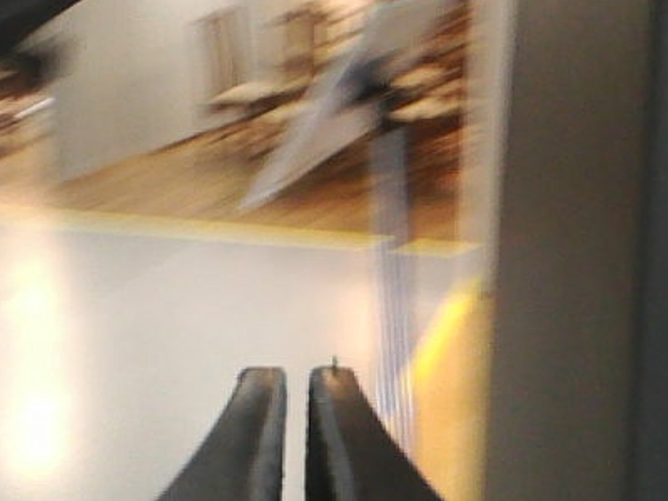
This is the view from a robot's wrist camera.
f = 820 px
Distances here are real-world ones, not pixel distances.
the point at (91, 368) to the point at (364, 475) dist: 2.201 m
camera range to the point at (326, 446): 0.095 m
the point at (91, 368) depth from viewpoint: 2.172 m
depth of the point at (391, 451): 0.093 m
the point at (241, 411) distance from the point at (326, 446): 0.012 m
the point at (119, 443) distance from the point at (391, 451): 1.846 m
